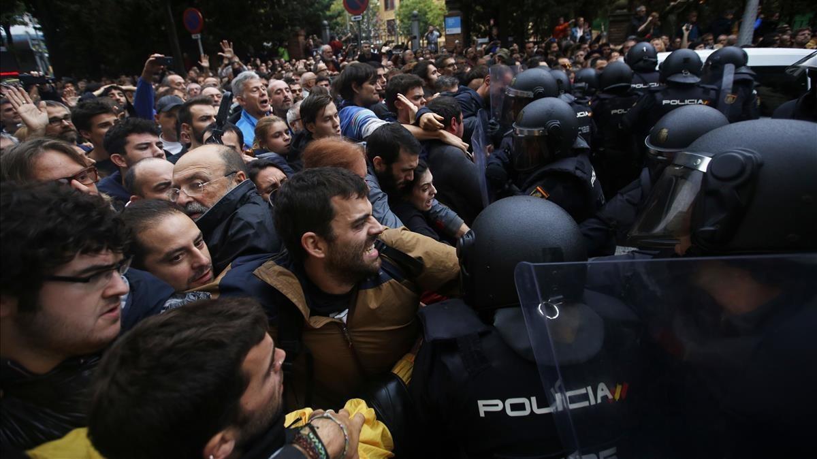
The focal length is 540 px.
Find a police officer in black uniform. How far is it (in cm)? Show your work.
Position in the image: (642, 186)
Endpoints: (588, 253), (701, 106)
Size in pixels = √((701 - 588)² + (253 - 106)²) = 185 px
Real size ≈ 61.7 cm
Distance from the camera = focal length × real size / size in pixels = 540 × 61.7 / 185 = 180.1 cm
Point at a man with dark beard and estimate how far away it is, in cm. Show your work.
Position in the image: (340, 285)
Endpoints: (335, 167), (342, 402)
Size in pixels = √((342 - 335)² + (402 - 167)²) = 235 px
Real size ≈ 53.5 cm
Distance from the camera = focal length × real size / size in pixels = 540 × 53.5 / 235 = 122.9 cm
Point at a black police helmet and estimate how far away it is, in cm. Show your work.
Position in the image: (514, 246)
Endpoints: (461, 281), (568, 214)
Size in pixels = √((568 - 461)² + (281 - 214)²) = 126 px
Real size ≈ 25.4 cm
Distance from the camera = focal length × real size / size in pixels = 540 × 25.4 / 126 = 108.9 cm
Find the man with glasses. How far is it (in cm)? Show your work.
Position in the image: (224, 203)
Endpoints: (189, 151), (254, 252)
Size in pixels = √((254 - 189)² + (252 - 151)²) = 120 px
Real size ≈ 34.3 cm
Distance from the camera = focal length × real size / size in pixels = 540 × 34.3 / 120 = 154.3 cm
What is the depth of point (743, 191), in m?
0.845
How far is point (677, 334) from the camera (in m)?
0.831
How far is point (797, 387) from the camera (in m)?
0.771
